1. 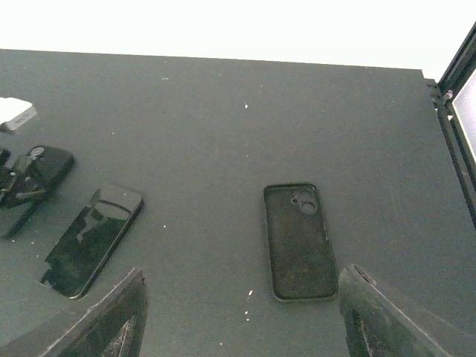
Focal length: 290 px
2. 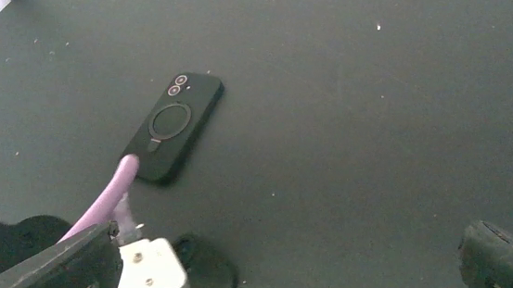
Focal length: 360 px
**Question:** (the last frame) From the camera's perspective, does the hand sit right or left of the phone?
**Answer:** right

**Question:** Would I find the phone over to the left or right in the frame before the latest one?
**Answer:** left

